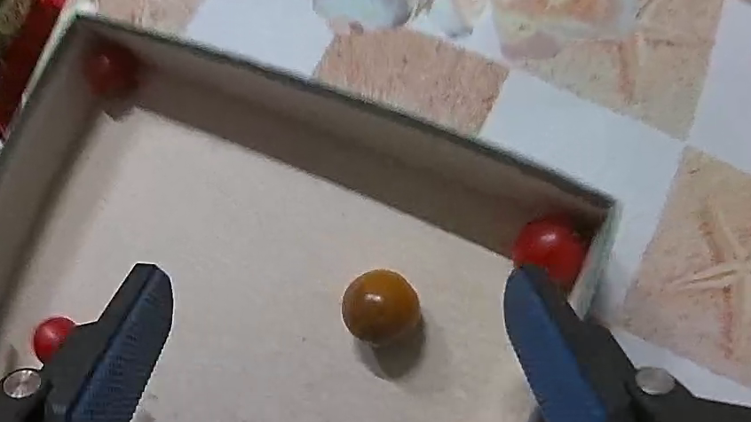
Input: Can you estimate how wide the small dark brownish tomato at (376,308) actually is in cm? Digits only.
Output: 2.2
